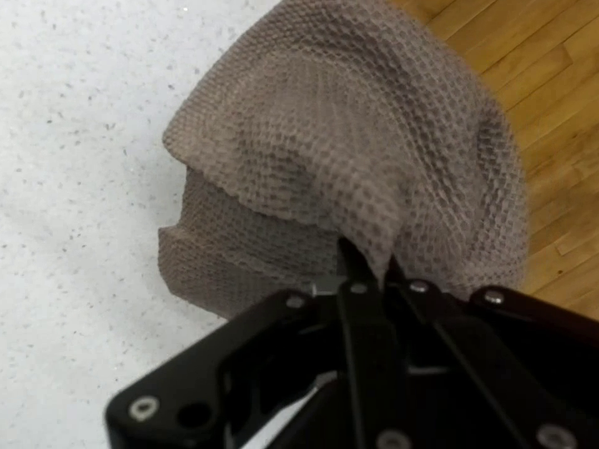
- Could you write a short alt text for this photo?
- A black robotic gripper pinches a textured grey-brown cloth at the edge of a speckled white surface.
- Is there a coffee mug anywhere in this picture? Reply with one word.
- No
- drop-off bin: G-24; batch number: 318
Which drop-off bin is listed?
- The drop-off bin listed is G-24.
- Can you tell how far the towel at x=326, y=125 is from the camera? Use inches. Answer in JSON.
- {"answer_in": 6.2}
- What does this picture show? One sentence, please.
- A black gripper is holding a crumpled, grey-brown textured cloth over a speckled white surface, with a wooden floor visible on the right.
- depth of pixel x=440, y=323
Use inches. Answer in JSON.
- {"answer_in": 4.1}
- Please identify which of pixel x=155, y=105 and pixel x=543, y=150 is nearest the camera. Answer in JSON.
- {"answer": "pixel x=155, y=105"}
